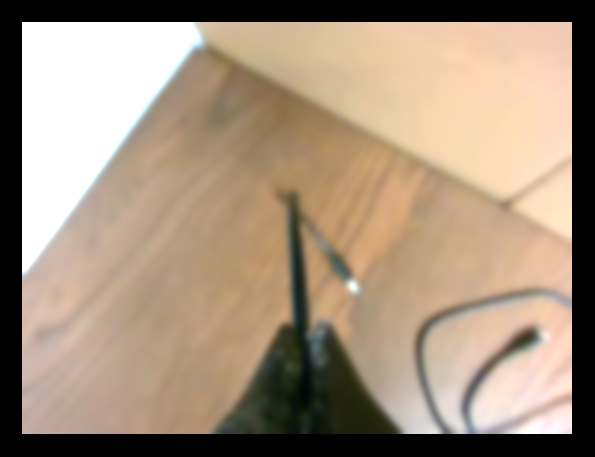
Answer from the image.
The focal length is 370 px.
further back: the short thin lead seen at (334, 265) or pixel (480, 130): the short thin lead seen at (334, 265)
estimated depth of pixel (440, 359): 33.9 centimetres
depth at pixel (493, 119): 26.1 centimetres
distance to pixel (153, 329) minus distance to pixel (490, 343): 5.8 centimetres
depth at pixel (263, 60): 40.3 centimetres
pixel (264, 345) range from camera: 37.0 centimetres
